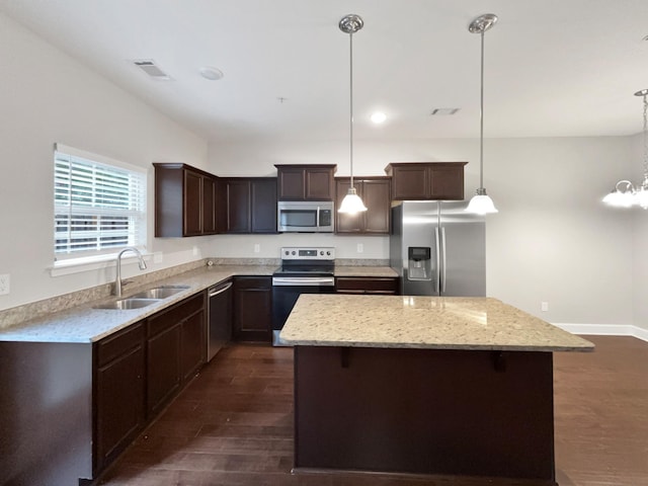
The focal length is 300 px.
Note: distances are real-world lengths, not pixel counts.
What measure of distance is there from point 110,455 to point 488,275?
14.9 ft

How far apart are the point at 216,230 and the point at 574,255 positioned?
16.6 ft

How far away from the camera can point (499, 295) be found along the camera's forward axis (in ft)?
14.3

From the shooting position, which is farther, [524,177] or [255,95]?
[524,177]

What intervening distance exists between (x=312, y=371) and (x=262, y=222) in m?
2.81

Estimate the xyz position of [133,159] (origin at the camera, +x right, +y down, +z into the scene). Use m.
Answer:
(-1.88, -0.82, 2.95)

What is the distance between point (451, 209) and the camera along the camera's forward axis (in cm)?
355

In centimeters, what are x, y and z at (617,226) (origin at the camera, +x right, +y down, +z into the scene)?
(407, -23, 418)

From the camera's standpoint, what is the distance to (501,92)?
9.41ft

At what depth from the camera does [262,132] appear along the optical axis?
162 inches

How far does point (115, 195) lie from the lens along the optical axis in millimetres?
2811

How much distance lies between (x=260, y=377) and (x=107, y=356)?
5.16ft

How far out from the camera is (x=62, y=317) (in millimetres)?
1980

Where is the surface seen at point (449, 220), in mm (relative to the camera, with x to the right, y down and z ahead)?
(1479, -269, 3555)

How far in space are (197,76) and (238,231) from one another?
2.17 metres

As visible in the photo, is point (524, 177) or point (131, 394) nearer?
point (131, 394)

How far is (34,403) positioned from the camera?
1695 mm

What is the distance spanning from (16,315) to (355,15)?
2779 mm

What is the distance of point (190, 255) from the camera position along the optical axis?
4047mm

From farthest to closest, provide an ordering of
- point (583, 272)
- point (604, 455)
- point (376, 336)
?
point (583, 272)
point (604, 455)
point (376, 336)

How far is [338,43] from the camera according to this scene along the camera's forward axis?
2.12 metres

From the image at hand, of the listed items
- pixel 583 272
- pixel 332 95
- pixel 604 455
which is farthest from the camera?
pixel 583 272

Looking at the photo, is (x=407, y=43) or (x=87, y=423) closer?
(x=87, y=423)
